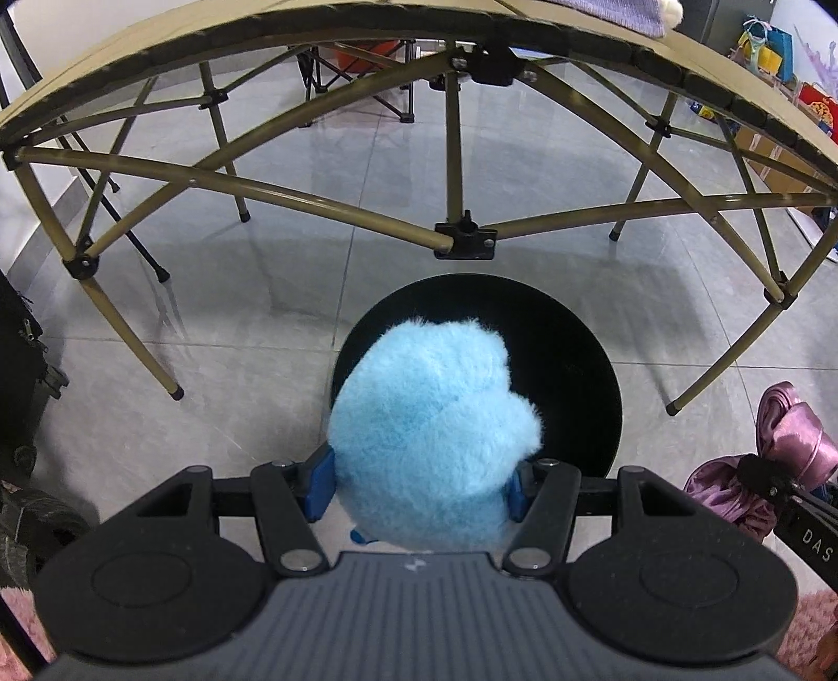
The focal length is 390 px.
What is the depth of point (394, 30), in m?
0.115
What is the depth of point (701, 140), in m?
0.434
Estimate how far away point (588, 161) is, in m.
0.972
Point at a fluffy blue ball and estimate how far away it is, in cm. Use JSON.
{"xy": [429, 429], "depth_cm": 11.2}
